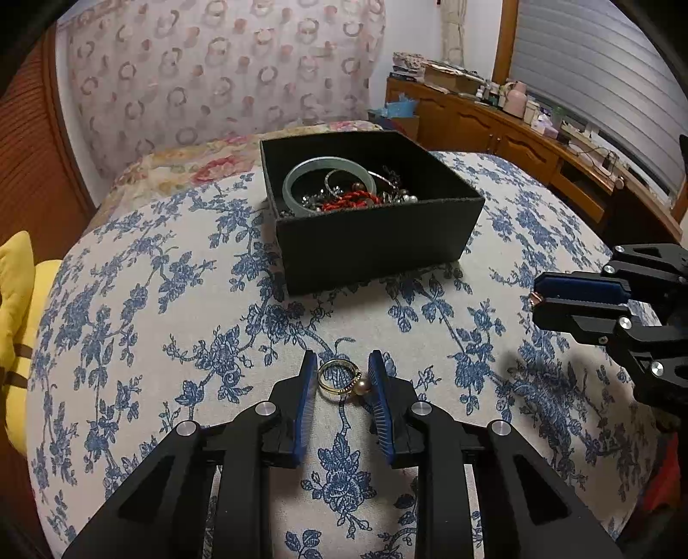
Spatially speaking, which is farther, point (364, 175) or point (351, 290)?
point (364, 175)

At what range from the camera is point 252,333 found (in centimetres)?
14.2

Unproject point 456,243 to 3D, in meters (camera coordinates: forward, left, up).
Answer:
(0.167, -0.077, 0.033)

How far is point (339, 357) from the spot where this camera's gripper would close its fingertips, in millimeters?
6

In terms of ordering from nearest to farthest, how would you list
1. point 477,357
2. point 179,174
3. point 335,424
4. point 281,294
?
point 335,424, point 477,357, point 281,294, point 179,174

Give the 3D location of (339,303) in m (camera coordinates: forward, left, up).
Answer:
(0.158, 0.002, -0.007)

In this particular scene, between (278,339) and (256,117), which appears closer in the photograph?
(278,339)

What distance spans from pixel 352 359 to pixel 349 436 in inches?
1.60

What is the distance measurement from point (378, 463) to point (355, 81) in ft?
7.255

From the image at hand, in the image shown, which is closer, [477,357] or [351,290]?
[477,357]

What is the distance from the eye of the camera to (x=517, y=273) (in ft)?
0.601

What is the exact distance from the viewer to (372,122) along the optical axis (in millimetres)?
1217

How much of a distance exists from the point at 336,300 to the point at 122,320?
0.508 feet

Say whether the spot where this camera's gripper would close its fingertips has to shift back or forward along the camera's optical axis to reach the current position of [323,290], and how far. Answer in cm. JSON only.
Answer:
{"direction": "forward", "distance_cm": 3.2}

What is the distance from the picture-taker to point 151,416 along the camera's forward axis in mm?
105

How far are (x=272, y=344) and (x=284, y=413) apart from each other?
0.208ft

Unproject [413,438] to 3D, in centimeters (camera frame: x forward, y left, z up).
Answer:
(6.9, -2.1, -4.4)

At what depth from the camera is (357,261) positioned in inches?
5.96

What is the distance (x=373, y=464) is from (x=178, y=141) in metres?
2.083

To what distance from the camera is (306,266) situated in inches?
5.57

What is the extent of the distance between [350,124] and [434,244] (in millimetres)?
1316

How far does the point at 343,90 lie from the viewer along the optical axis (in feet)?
5.182

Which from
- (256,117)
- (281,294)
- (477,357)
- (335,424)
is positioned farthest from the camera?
(256,117)

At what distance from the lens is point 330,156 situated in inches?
7.87

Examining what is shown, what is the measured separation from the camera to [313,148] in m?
0.202

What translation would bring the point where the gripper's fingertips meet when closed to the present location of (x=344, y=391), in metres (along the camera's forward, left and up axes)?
(-0.006, -0.001, -0.014)

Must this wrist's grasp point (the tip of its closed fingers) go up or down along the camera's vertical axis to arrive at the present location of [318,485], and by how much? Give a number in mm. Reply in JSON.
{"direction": "down", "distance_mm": 51}
